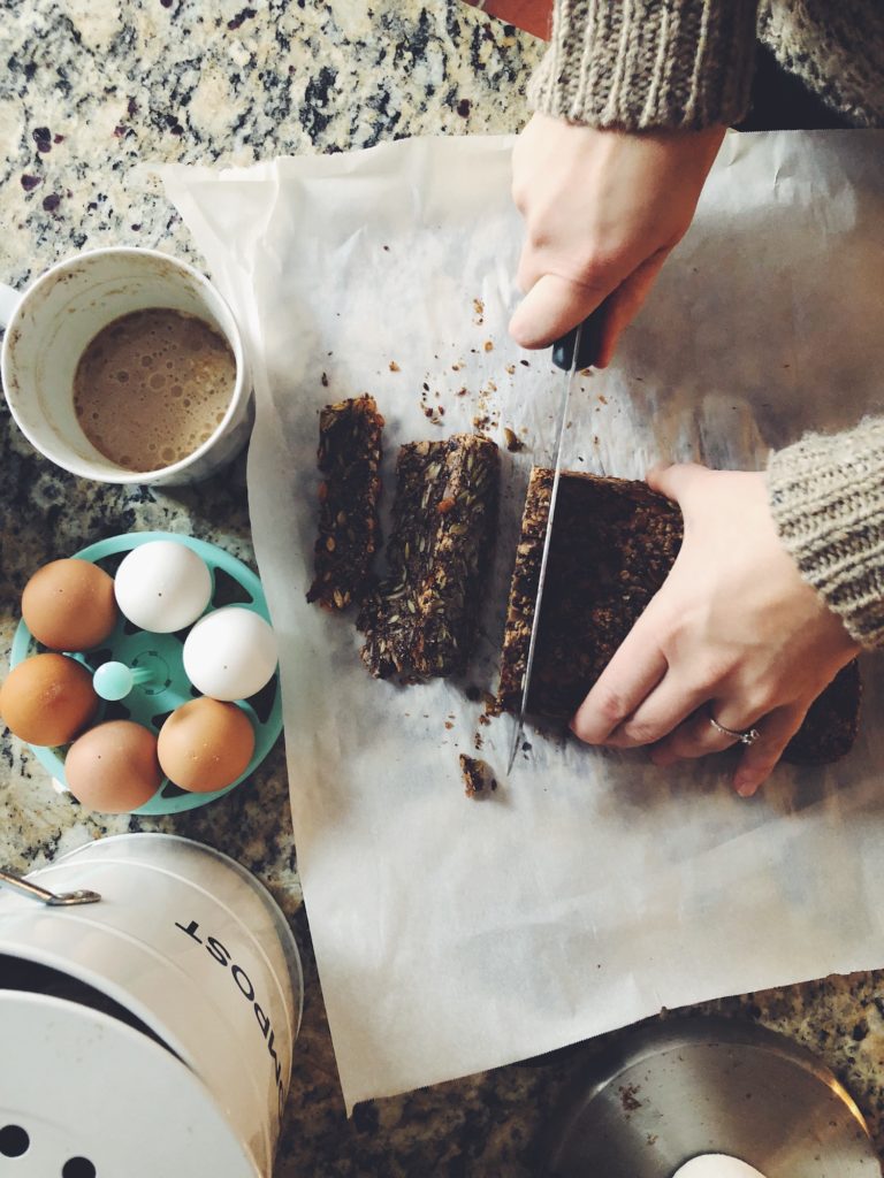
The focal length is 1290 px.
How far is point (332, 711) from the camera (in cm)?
60.0
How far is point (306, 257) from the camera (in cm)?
60.6
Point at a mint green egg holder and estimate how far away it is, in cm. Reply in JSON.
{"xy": [165, 666], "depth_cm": 59.8}
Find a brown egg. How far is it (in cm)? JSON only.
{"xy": [205, 744], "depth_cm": 55.6}
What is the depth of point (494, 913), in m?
0.594
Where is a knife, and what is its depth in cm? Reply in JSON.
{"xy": [571, 362], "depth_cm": 55.5}
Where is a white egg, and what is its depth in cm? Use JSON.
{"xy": [162, 586], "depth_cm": 55.9}
